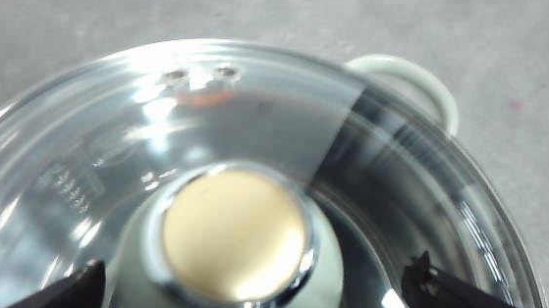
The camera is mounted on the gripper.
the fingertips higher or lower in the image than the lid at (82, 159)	lower
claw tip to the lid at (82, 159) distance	110 mm
